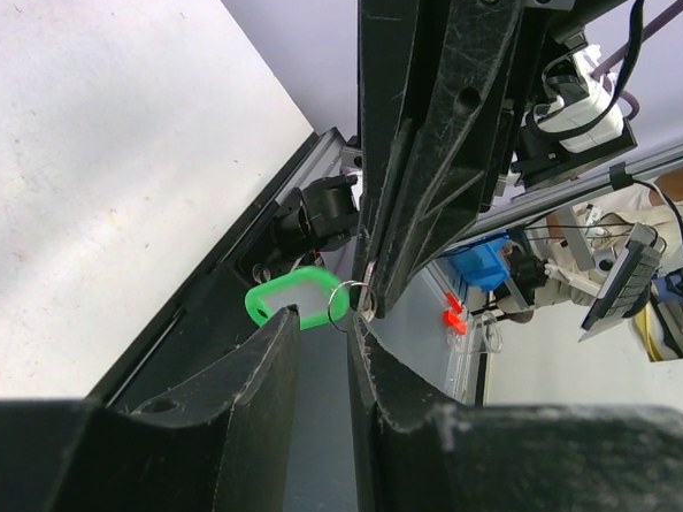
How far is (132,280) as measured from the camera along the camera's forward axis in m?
0.465

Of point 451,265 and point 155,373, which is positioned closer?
point 155,373

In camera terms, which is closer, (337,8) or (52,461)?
(52,461)

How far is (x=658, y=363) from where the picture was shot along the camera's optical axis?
2.288 meters

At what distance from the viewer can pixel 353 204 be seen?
1.832 ft

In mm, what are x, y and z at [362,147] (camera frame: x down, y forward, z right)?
(-40, 168, 8)

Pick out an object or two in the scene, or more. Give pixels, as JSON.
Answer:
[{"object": "thin silvery keyring", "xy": [338, 302]}]

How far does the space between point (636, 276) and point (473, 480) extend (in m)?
0.796

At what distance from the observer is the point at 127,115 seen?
51.9cm

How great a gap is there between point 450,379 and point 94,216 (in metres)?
0.725

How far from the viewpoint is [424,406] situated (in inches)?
2.89

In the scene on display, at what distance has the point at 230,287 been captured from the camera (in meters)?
0.559

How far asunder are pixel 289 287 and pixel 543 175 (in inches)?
17.14

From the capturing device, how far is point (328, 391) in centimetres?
63.8

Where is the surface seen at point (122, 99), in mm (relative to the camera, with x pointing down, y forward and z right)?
(-182, 522, -255)

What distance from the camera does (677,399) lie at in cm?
213.3

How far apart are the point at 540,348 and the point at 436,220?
9.317ft
